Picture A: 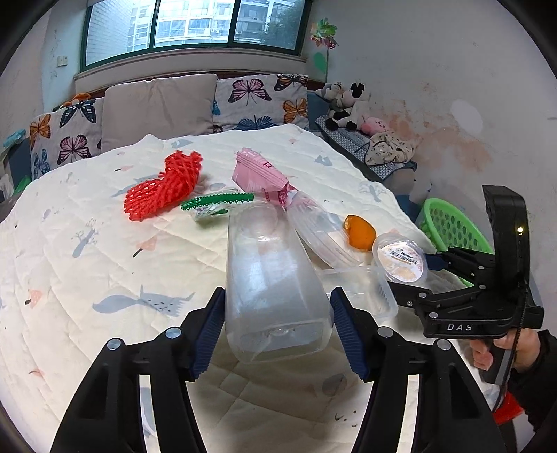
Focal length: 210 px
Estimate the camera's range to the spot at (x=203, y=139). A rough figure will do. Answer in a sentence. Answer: That's 401 millimetres.
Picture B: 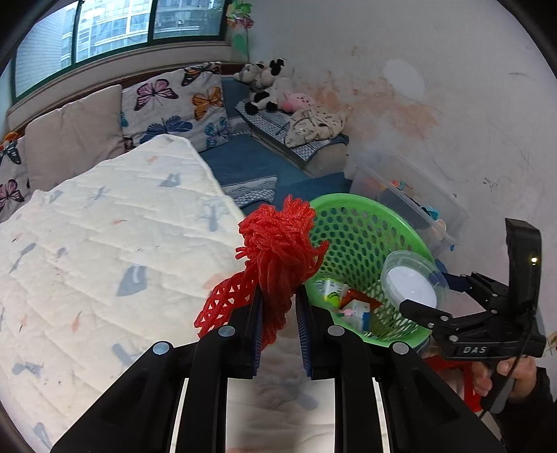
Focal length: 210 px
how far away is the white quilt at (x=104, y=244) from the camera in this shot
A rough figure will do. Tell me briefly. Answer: 221 millimetres or so.
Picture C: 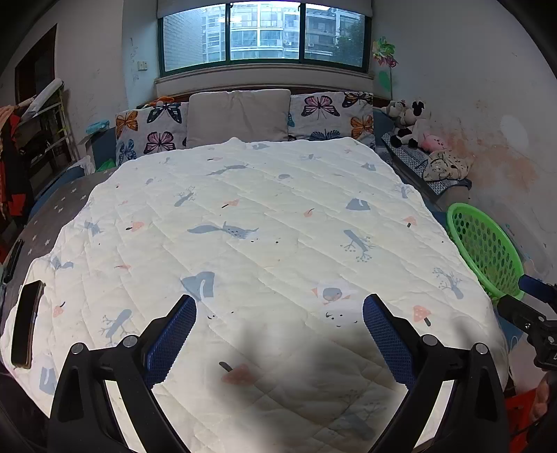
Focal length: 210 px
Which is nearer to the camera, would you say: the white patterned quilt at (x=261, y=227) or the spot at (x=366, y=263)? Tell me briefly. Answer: The spot at (x=366, y=263), by the look of it.
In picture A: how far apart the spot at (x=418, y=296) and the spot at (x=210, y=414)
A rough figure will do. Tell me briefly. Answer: Around 180 millimetres.
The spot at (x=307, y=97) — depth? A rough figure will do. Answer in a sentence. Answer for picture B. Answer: The spot at (x=307, y=97) sits about 953 millimetres away.
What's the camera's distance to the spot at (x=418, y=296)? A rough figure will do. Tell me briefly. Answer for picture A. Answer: Depth: 142 millimetres.
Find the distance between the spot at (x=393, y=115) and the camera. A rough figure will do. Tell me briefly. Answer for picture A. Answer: Estimated at 978 millimetres.
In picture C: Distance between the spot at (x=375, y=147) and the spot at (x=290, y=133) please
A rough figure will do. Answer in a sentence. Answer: It comes to 564 millimetres.
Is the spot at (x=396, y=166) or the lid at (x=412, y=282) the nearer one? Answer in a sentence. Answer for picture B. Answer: The lid at (x=412, y=282) sits closer.
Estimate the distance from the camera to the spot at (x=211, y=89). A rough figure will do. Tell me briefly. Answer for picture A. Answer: 817 millimetres, roughly.
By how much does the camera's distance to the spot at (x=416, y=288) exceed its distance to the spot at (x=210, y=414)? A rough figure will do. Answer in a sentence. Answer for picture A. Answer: That's about 46 millimetres.
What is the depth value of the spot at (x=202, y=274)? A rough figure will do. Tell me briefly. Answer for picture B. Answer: Maybe 224 millimetres.
